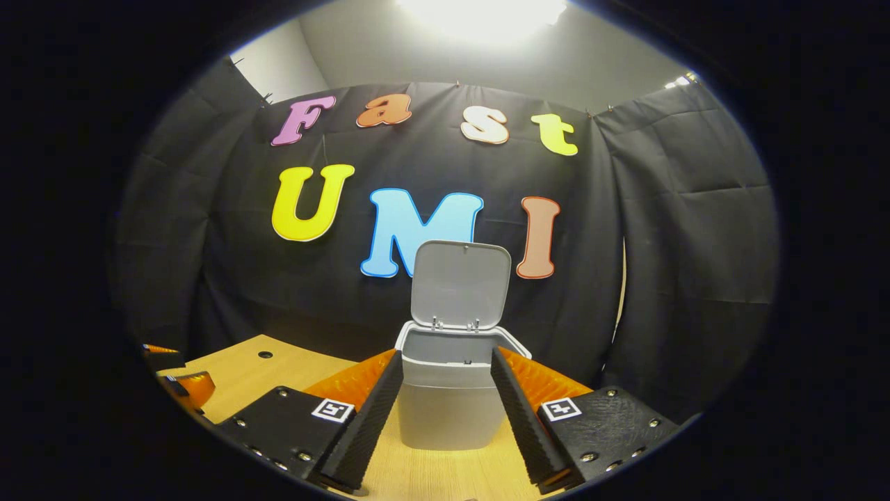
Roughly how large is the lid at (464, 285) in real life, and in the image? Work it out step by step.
Real span ~ 19.0 cm
Endpoints: (413, 280), (507, 290)
Span in pixels = sqrt((507 - 413)**2 + (290 - 280)**2) = 95 px
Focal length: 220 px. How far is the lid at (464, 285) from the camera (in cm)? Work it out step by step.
Distance from the camera = focal length * real span / span in pixels = 220 * 19.0 / 95 = 44.0 cm
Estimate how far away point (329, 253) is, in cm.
60.9
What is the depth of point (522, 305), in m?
0.695
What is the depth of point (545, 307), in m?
0.709
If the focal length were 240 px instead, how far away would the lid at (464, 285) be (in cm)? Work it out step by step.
Distance from the camera = focal length * real span / span in pixels = 240 * 19.0 / 95 = 48.0 cm
